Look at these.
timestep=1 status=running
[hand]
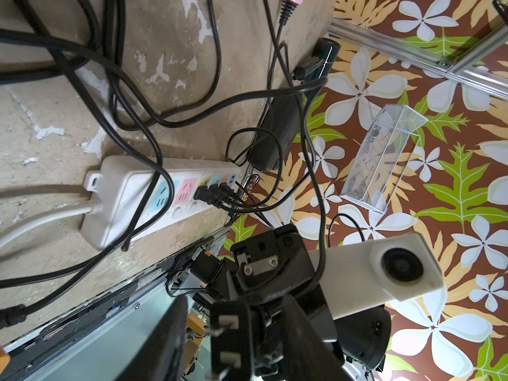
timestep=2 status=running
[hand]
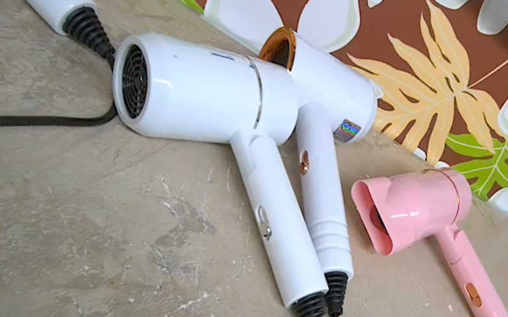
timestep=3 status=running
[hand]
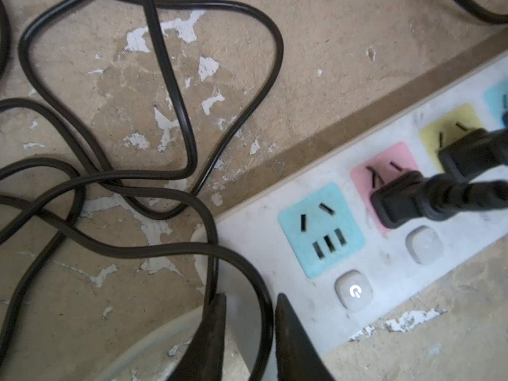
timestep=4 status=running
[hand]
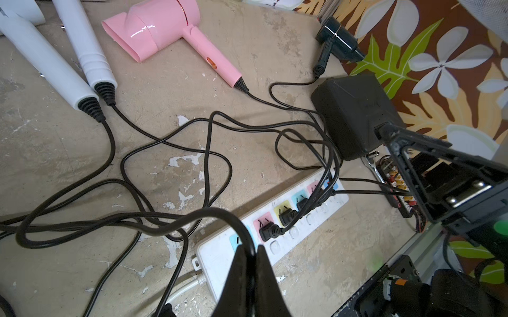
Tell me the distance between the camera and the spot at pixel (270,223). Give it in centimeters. 27.6
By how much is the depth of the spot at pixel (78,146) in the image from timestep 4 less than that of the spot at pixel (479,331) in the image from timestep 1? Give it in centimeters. 42.9
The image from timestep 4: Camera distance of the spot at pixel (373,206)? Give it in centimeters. 43.7
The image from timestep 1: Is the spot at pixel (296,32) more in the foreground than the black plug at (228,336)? no
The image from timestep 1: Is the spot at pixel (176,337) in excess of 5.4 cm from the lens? yes
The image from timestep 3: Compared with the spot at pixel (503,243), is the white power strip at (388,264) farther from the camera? no
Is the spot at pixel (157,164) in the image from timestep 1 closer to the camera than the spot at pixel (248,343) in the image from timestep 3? no
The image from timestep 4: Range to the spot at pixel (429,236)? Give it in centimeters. 48.0
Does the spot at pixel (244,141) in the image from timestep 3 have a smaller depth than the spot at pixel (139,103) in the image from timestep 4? yes
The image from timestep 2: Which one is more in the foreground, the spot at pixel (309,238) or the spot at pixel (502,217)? spot at pixel (309,238)
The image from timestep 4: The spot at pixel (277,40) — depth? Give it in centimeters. 50.5
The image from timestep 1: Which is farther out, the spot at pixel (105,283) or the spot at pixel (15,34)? spot at pixel (105,283)
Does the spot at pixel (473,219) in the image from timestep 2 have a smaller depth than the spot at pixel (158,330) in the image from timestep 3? no
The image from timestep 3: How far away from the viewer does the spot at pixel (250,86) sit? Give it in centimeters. 14.0
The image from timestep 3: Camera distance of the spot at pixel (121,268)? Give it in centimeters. 12.9
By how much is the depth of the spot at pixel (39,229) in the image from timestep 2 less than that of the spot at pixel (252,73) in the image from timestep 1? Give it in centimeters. 6.3
